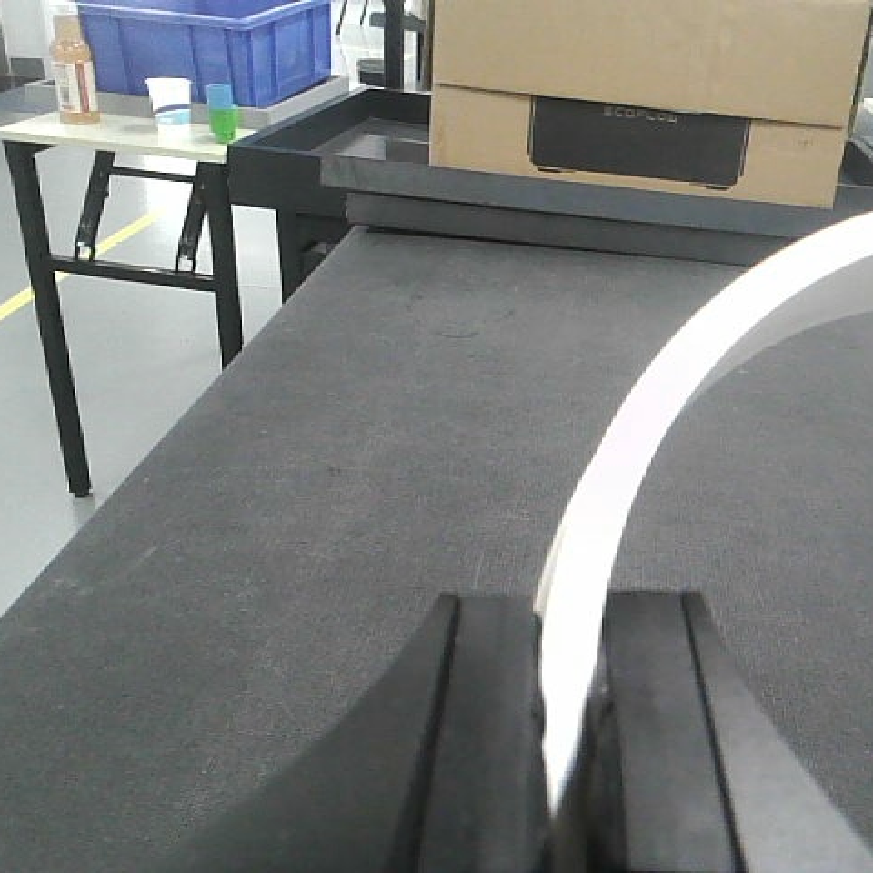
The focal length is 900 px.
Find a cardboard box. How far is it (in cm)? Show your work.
Location: (644, 53)
Edge pixels: (431, 103), (853, 103)
Apparent size = 853 - 431 = 422 px
Actual size ~ 45.7 cm
Distance from the camera = focal length * actual size / apparent size = 900 * 45.7 / 422 = 97.5 cm
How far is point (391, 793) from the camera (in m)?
0.071
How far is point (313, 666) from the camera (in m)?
0.450
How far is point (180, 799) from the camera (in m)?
0.379
